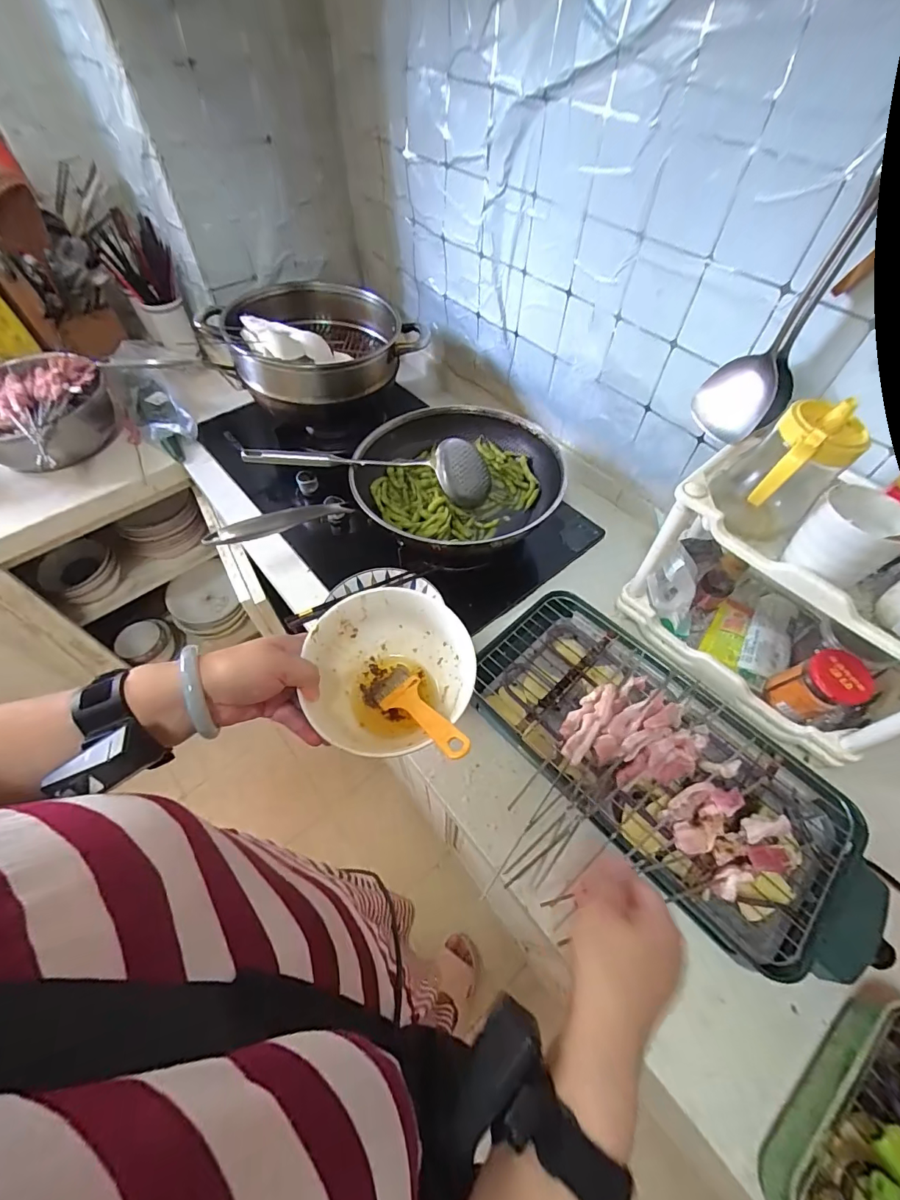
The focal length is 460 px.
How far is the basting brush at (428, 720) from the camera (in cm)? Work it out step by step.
Edges: (374, 681), (469, 751)
Physical size across the view ≈ 10.5 cm
Size in the image = sqrt((469 - 374)^2 + (751 - 681)^2) = 118 px
Distance = focal length * physical size / size in the image = 460 * 10.5 / 118 = 40.9 cm
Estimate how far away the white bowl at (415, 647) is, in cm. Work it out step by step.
Edges: (303, 657), (476, 657)
Physical size across the view ≈ 16.4 cm
Size in the image = 476 - 303 = 173 px
Distance = focal length * physical size / size in the image = 460 * 16.4 / 173 = 43.6 cm
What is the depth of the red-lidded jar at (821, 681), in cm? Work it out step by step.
Edges: (771, 706), (868, 668)
Physical size across the view ≈ 13.0 cm
Size in the image = sqrt((868 - 771)^2 + (706 - 668)^2) = 104 px
Distance = focal length * physical size / size in the image = 460 * 13.0 / 104 = 57.5 cm
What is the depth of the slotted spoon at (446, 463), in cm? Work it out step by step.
Edges: (241, 451), (483, 502)
Physical size across the view ≈ 40.5 cm
Size in the image = sqrt((483 - 241)^2 + (502 - 451)^2) = 247 px
Distance = focal length * physical size / size in the image = 460 * 40.5 / 247 = 75.4 cm
